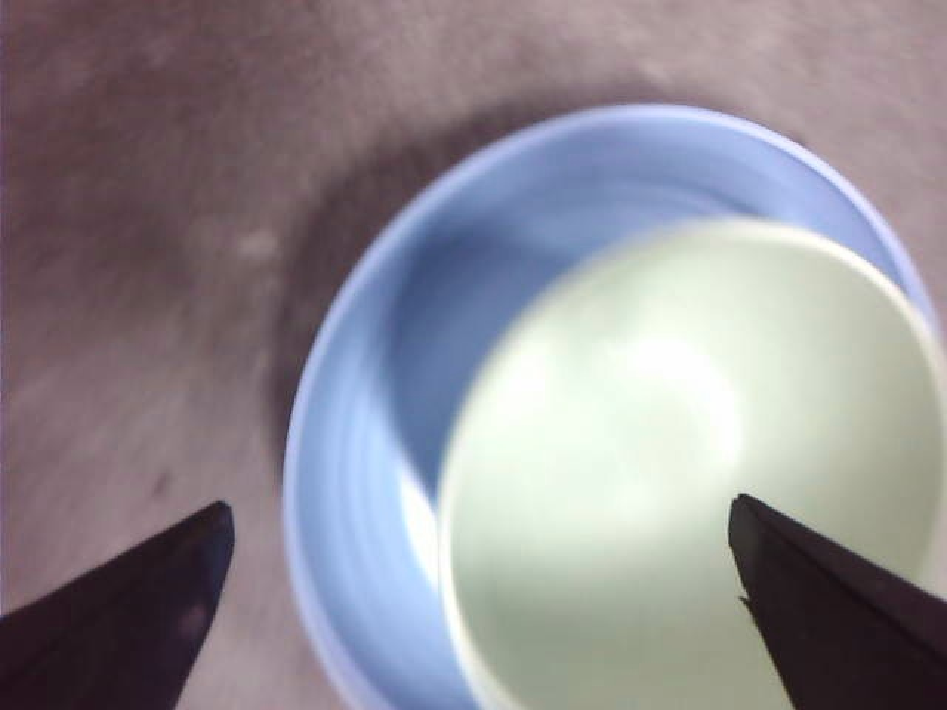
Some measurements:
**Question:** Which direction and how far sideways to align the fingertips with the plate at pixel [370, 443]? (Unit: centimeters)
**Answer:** left: 3.2 cm

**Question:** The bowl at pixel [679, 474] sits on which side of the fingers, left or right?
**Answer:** right

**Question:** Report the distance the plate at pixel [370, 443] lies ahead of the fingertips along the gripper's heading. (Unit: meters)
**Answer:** about 0.058 m

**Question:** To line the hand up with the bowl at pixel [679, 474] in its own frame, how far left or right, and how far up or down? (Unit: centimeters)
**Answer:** right: 6.0 cm; down: 3.8 cm

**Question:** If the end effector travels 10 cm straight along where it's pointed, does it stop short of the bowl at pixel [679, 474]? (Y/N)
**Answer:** N

